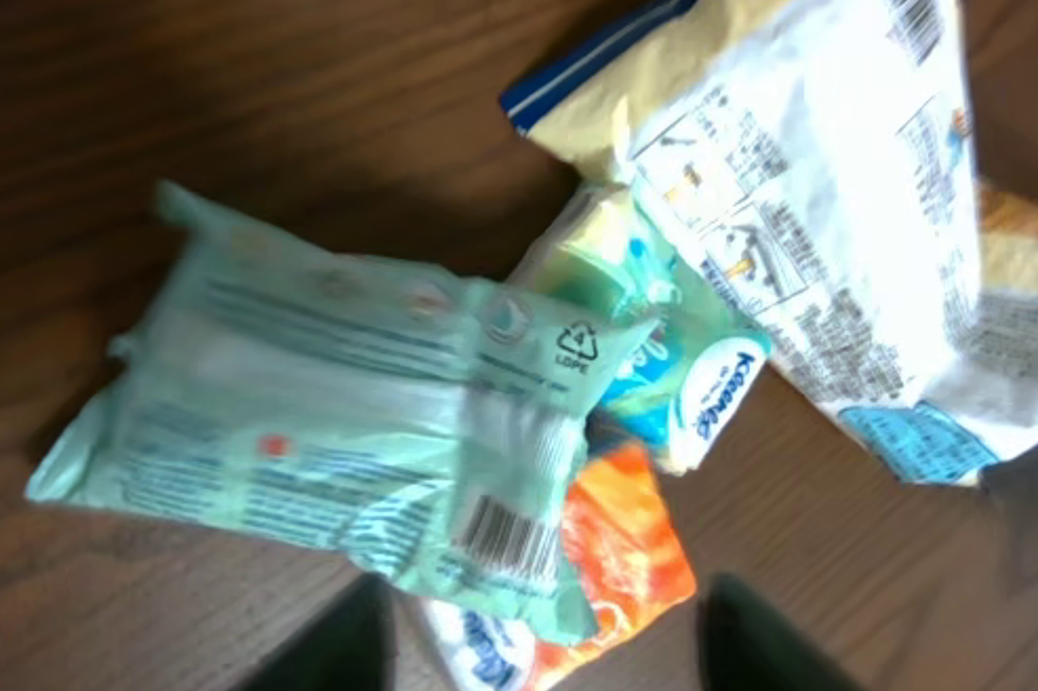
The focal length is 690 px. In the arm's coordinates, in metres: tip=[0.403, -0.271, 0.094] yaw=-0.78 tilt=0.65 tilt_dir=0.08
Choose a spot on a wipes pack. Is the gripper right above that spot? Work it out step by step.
Wipes pack: pixel (780, 91)
Going straight down, the gripper lands at: (412, 526)
Gap right in the image ≈ 0.089 m
Gap up in the image ≈ 0.108 m
Image right, in the arm's axes = (cos(yaw), sin(yaw)) = (cos(-0.78), sin(-0.78)) = (0.711, -0.703)
Image up, in the arm's axes = (-sin(yaw), cos(yaw)) = (0.703, 0.711)
Move = gap right × image right + gap up × image up = 0.089 × (0.711, -0.703) + 0.108 × (0.703, 0.711) = (0.139, 0.014) m
New position = tip + move = (0.403, -0.271) + (0.139, 0.014) = (0.542, -0.257) m
Distance to move = √(0.139² + 0.014²) = 0.140 m
Lined up (within 0.02 m)? 0.140 ≥ 0.02, so no
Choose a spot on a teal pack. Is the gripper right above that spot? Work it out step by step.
Teal pack: pixel (346, 409)
Going straight down, the gripper lands at: (412, 526)
Gap right in the image ≈ -0.015 m
Gap up in the image ≈ 0.026 m
Image right, in the arm's axes = (cos(yaw), sin(yaw)) = (cos(-0.78), sin(-0.78)) = (0.711, -0.703)
Image up, in the arm's axes = (-sin(yaw), cos(yaw)) = (0.703, 0.711)
Move = gap right × image right + gap up × image up = -0.015 × (0.711, -0.703) + 0.026 × (0.703, 0.711) = (0.008, 0.029) m
New position = tip + move = (0.403, -0.271) + (0.008, 0.029) = (0.411, -0.242) m
Distance to move = √(0.008² + 0.029²) = 0.030 m
Lined up (within 0.02 m)? 0.030 ≥ 0.02, so no
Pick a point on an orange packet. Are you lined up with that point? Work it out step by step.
Orange packet: pixel (622, 544)
Going straight down, the gripper lands at: (412, 526)
Gap right in the image ≈ 0.061 m
Gap up in the image ≈ -0.012 m
Image right, in the arm's axes = (cos(yaw), sin(yaw)) = (cos(-0.78), sin(-0.78)) = (0.711, -0.703)
Image up, in the arm's axes = (-sin(yaw), cos(yaw)) = (0.703, 0.711)
Move = gap right × image right + gap up × image up = 0.061 × (0.711, -0.703) + (-0.012) × (0.703, 0.711) = (0.035, -0.051) m
New position = tip + move = (0.403, -0.271) + (0.035, -0.051) = (0.438, -0.322) m
Distance to move = √(0.035² + (-0.051)²) = 0.062 m
Lined up (within 0.02 m)? 0.062 ≥ 0.02, so no
